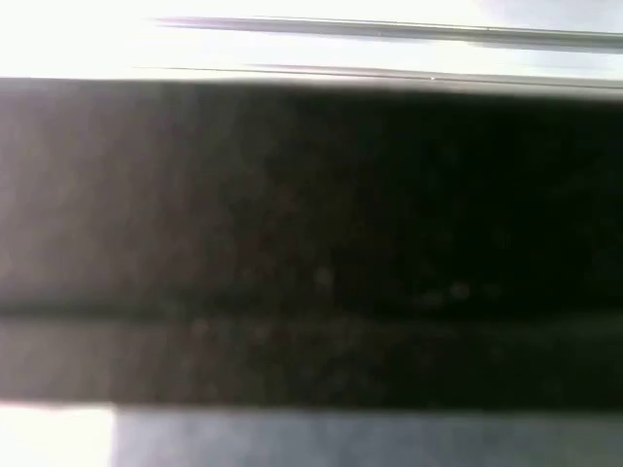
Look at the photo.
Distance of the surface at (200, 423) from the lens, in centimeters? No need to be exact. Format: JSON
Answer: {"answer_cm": 16}
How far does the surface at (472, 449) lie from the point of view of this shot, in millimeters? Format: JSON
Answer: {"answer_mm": 165}
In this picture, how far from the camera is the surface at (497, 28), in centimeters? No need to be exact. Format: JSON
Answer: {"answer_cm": 17}
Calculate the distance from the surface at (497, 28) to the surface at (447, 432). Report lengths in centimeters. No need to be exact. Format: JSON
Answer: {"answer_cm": 18}
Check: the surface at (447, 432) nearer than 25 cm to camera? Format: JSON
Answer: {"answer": true}
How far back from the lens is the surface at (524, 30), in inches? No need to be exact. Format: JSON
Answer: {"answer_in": 7}
